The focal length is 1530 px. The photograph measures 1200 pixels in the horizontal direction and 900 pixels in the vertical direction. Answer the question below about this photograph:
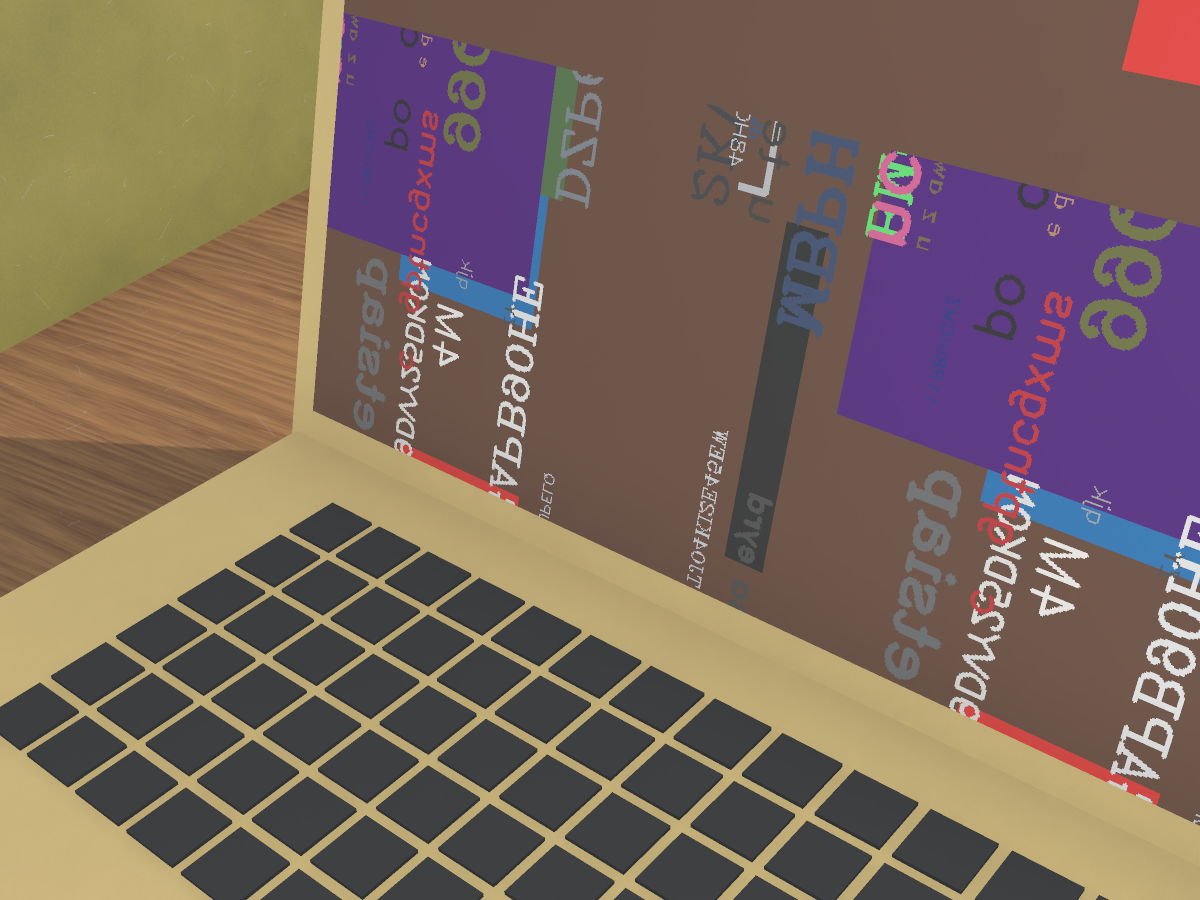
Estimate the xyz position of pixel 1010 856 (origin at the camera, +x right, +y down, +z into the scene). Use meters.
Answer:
(0.085, 0.084, 0.317)

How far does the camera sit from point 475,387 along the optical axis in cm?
41.6

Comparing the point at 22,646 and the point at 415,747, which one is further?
the point at 22,646

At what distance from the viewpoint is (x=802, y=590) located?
0.362 metres

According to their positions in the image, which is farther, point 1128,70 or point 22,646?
point 22,646

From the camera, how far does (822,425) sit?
0.349 metres

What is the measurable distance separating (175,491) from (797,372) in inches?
8.23

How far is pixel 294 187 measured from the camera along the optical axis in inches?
25.43

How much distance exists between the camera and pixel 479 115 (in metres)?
0.395

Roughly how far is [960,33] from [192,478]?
0.270 m

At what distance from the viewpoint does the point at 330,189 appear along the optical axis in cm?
43.6

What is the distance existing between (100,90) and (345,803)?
0.319 m

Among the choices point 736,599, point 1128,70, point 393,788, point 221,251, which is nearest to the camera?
point 1128,70

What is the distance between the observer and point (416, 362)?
0.428m

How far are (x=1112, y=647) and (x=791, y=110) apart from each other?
134 mm

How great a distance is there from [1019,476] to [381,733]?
0.155 m

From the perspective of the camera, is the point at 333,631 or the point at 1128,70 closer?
the point at 1128,70

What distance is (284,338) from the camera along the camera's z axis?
0.542 m

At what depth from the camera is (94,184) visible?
0.555 m

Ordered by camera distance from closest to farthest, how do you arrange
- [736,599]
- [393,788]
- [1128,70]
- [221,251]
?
[1128,70] → [393,788] → [736,599] → [221,251]

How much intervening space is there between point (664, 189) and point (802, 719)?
0.128 meters

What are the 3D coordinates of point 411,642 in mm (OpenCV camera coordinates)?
(-47, 48, 380)

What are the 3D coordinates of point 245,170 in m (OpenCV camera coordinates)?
(-0.143, -0.113, 0.619)
